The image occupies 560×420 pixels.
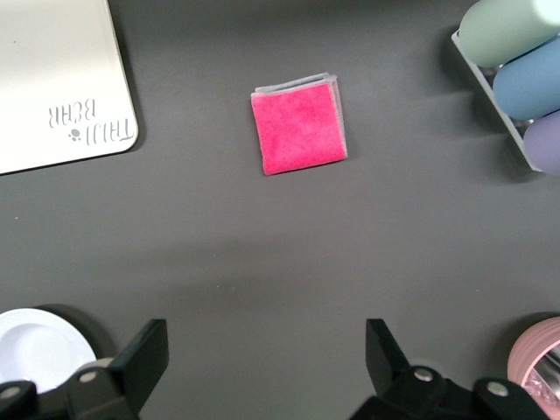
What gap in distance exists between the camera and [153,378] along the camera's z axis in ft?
0.45

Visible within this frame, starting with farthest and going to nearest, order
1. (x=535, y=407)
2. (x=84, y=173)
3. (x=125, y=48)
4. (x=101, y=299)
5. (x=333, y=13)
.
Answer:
(x=101, y=299)
(x=84, y=173)
(x=125, y=48)
(x=333, y=13)
(x=535, y=407)

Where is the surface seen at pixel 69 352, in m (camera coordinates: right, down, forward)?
(-0.376, 0.248, 0.590)

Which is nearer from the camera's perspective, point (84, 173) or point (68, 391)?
point (68, 391)

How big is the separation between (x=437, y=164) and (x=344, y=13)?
24.5 centimetres

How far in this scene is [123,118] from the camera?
506mm

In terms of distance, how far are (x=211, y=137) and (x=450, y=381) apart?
45.6 centimetres

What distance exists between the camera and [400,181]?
0.49m

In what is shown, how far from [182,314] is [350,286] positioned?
0.28 meters

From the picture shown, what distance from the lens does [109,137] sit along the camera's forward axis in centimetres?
51.5

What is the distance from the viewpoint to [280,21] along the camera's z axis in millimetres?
462

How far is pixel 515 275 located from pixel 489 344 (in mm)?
118

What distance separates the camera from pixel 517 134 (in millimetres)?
450

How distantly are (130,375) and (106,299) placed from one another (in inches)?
20.87

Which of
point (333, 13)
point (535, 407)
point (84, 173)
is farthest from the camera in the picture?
point (84, 173)

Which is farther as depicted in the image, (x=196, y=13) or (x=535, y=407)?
(x=196, y=13)

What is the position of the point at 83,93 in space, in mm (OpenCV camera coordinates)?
(-300, -178, 505)

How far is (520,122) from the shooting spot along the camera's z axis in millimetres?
445

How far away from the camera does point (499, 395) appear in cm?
9.2

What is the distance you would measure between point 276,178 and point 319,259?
140mm

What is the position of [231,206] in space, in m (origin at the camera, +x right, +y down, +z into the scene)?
(-0.079, -0.007, 0.520)

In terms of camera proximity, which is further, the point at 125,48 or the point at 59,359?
the point at 59,359

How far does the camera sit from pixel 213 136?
1.645 ft
